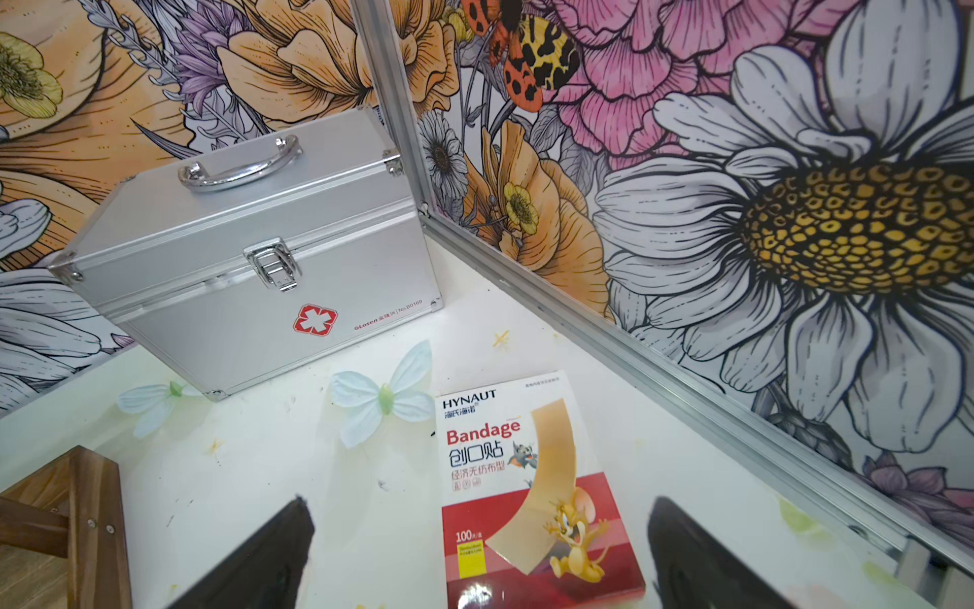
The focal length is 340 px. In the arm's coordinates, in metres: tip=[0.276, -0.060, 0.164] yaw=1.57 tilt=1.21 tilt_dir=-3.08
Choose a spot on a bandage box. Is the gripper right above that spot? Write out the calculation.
Bandage box: pixel (527, 502)
Spot straight below the gripper: (512, 580)
Gap right in the picture ~ 0.011 m
Gap up in the picture ~ 0.036 m
Picture right, in the arm's axes = (cos(yaw), sin(yaw)) = (cos(1.57), sin(1.57)) = (0.001, 1.000)
Picture up, in the arm's axes = (-sin(yaw), cos(yaw)) = (-1.000, 0.001)
Move = gap right * picture right + gap up * picture up = 0.011 * (0.001, 1.000) + 0.036 * (-1.000, 0.001) = (-0.036, 0.011) m
Goal = tip + move = (0.276, -0.060) + (-0.036, 0.011) = (0.240, -0.049) m
Distance to move = sqrt((-0.036)**2 + 0.011**2) = 0.038 m
Lined up (within 0.02 m)? 0.038 >= 0.02, so no
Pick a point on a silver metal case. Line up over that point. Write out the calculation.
Silver metal case: pixel (252, 252)
Spot straight below the gripper: (512, 580)
Gap right in the picture ~ -0.190 m
Gap up in the picture ~ 0.189 m
Picture right, in the arm's axes = (cos(yaw), sin(yaw)) = (cos(1.57), sin(1.57)) = (0.001, 1.000)
Picture up, in the arm's axes = (-sin(yaw), cos(yaw)) = (-1.000, 0.001)
Move = gap right * picture right + gap up * picture up = -0.190 * (0.001, 1.000) + 0.189 * (-1.000, 0.001) = (-0.189, -0.190) m
Goal = tip + move = (0.276, -0.060) + (-0.189, -0.190) = (0.087, -0.250) m
Distance to move = sqrt((-0.189)**2 + (-0.190)**2) = 0.268 m
Lined up before the move (within 0.02 m)? 0.268 >= 0.02, so no
